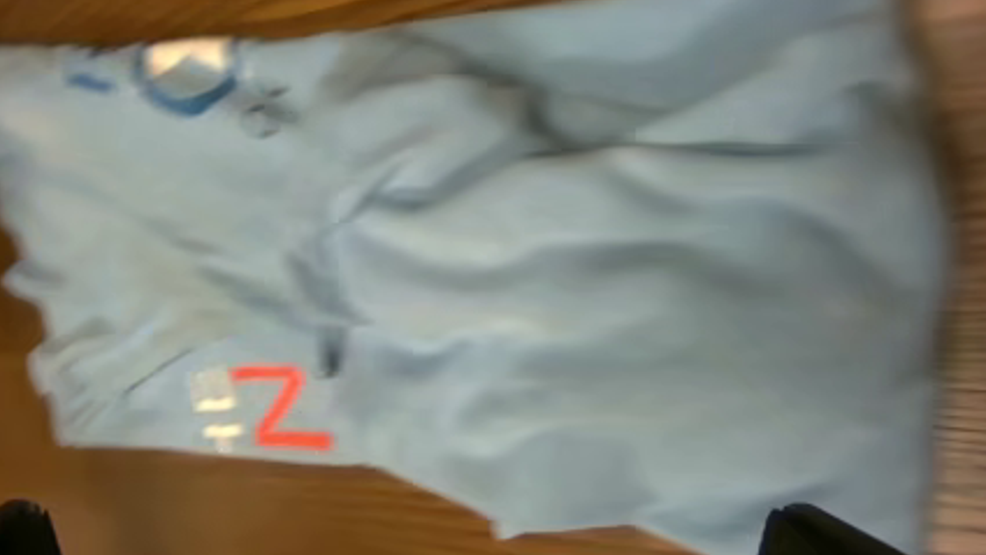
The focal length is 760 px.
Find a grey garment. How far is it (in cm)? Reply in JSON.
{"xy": [569, 235], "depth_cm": 20.3}
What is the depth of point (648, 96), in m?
0.212
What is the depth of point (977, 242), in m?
0.176
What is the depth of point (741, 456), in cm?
20.6
